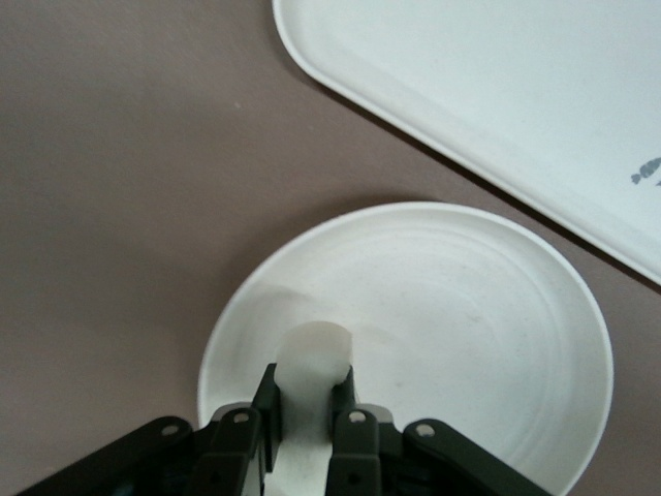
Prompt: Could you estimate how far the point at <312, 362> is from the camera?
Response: 136 mm

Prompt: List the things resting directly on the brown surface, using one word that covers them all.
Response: Dishes

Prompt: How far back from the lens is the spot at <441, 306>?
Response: 198 mm

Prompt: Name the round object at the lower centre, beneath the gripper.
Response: Plate

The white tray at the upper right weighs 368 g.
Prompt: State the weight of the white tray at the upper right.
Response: The white tray weighs 368 g.

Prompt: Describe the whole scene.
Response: A black gripper holds a pale, rounded object over a round white plate on a brownish surface. A larger white tray with rounded corners and a small grey printed mark extends out of view at the upper right.

